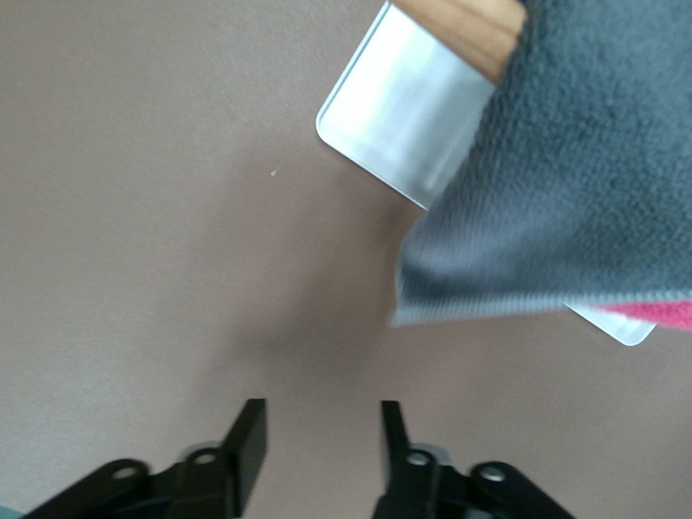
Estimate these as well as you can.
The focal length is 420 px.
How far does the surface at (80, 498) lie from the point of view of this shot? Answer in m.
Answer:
0.097 m
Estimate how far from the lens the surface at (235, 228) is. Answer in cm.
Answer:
21.9 cm
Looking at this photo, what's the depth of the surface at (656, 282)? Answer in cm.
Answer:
12.3 cm
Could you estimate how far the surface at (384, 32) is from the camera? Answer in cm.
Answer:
19.7 cm
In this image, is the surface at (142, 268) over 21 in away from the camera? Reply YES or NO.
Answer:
NO
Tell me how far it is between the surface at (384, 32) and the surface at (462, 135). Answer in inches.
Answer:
2.5 in
